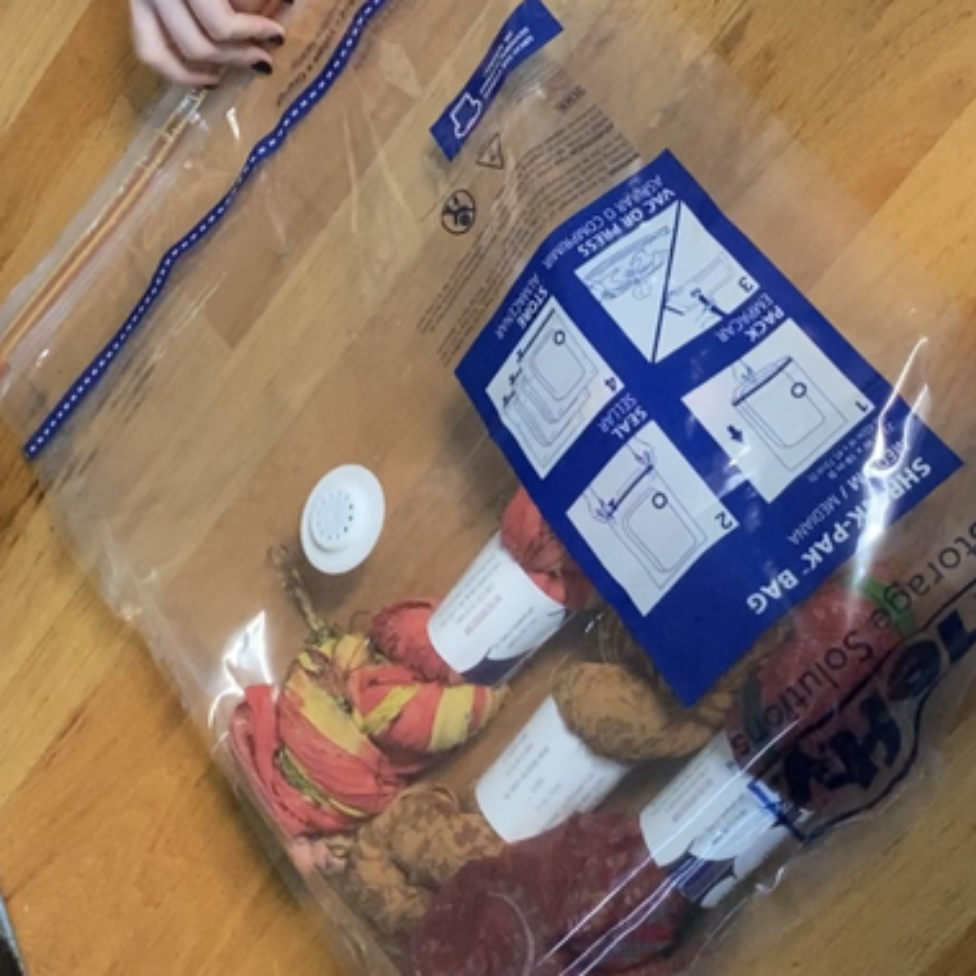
Prompt: Kindly provide the distance between the blue instruction label located at [689, 422] and the perforated white lid located at [342, 520]. Tell me briefly.
Response: Roughly 18.6 centimetres.

Prompt: Is the separation between the blue instruction label located at [689, 422] and the camera under 61 centimetres?
Response: No

Prompt: point [882, 807] vs point [37, 278], which is further away
Answer in a sentence.
Response: Point [37, 278] is the more distant one.

Prompt: how far point [882, 807] from point [789, 463]
Tell me briefly.
Response: Roughly 16.1 centimetres in a straight line.

Prompt: Need depth of the perforated white lid located at [342, 520] from the camera. Answer in a sentence.
Response: Its depth is about 103.0 centimetres.

Prompt: Find the real distance, not the image one, between point [37, 278] and point [651, 247]. Answer in a sentence.
Response: The distance is about 34.1 centimetres.

Prompt: Point [651, 247] is how far from the camera? Tell me briefly.
Response: Around 95.0 centimetres.

